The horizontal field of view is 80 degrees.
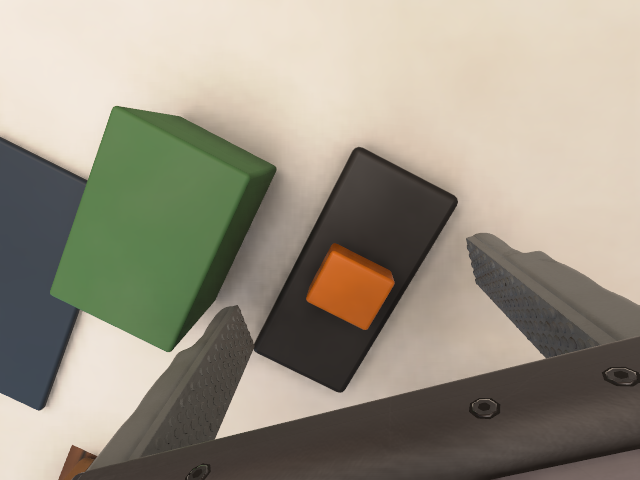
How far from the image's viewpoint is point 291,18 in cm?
19.0

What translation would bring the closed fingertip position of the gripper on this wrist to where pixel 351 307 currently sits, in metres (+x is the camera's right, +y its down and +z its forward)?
(-0.001, 0.007, 0.006)

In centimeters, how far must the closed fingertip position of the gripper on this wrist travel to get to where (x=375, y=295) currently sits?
1.1

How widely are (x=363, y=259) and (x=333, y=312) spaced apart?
3.1cm

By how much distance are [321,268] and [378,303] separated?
3.3 cm

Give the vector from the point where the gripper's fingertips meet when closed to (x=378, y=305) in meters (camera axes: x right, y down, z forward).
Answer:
(0.012, 0.006, 0.005)

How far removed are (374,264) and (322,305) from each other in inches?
1.33

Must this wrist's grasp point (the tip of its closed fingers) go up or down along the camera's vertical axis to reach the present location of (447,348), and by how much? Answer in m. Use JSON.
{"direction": "down", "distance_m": 0.038}

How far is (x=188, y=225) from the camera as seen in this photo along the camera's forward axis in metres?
0.157

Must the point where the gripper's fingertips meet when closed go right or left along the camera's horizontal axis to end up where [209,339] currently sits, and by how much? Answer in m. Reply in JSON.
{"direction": "left", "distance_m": 0.061}

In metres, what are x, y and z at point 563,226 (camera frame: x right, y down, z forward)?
(0.130, -0.007, 0.205)

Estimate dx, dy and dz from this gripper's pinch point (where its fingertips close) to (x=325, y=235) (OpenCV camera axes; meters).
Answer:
(-0.014, -0.028, 0.017)

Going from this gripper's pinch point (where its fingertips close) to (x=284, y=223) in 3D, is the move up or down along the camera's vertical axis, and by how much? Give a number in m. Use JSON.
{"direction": "up", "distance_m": 0.035}

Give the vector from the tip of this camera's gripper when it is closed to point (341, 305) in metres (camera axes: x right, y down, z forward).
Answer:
(-0.006, 0.006, 0.007)

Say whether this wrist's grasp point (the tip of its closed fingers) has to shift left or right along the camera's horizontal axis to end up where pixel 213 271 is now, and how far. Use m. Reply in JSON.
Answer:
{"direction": "left", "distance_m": 0.065}

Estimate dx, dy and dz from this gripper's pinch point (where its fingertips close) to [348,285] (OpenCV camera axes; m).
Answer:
(-0.003, -0.004, 0.004)

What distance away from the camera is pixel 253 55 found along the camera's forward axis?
0.196m

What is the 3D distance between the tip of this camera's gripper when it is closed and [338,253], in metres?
0.021

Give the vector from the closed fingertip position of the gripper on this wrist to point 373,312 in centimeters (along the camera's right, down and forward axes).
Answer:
(1.0, 1.0, 0.6)

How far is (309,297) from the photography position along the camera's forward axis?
0.624ft
